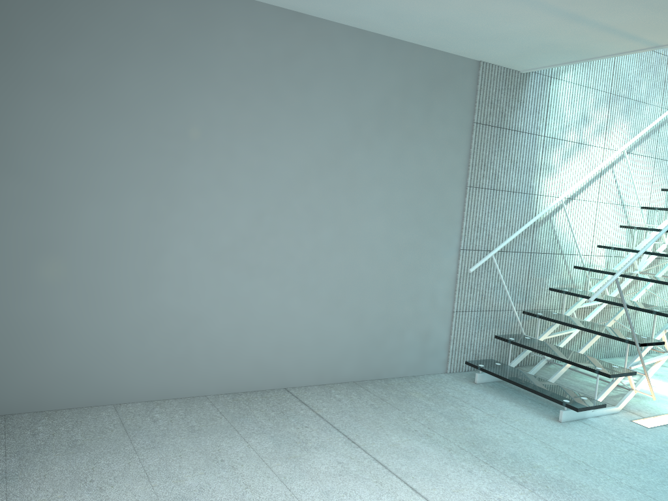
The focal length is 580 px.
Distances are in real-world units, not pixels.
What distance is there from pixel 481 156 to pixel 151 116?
6.76 feet

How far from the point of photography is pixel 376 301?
135 inches

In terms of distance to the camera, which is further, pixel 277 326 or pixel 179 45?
pixel 277 326

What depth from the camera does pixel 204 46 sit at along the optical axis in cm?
277

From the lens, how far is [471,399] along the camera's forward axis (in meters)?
3.27

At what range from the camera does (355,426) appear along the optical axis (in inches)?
108

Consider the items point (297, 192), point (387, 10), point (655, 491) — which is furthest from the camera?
point (297, 192)

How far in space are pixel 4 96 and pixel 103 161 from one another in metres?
0.46

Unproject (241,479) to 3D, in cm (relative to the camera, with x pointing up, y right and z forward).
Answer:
(-92, -34, 213)

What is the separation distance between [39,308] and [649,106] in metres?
4.46

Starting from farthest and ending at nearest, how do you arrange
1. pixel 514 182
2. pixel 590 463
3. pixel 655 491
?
pixel 514 182, pixel 590 463, pixel 655 491

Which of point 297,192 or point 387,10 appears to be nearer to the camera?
point 387,10

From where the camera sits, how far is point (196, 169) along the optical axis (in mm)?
2806

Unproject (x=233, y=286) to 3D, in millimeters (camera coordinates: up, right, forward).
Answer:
(-285, -513, 2963)

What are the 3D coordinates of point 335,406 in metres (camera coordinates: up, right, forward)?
(-0.90, 0.01, 2.96)

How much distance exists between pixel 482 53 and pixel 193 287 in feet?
7.06

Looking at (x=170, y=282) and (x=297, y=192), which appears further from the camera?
(x=297, y=192)

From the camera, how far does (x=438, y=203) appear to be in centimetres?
358

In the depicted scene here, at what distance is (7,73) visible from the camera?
2.38m

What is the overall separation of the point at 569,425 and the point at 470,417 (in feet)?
1.73

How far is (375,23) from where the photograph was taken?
306 cm

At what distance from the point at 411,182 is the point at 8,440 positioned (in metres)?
2.38

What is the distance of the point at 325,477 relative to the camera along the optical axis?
2211 mm
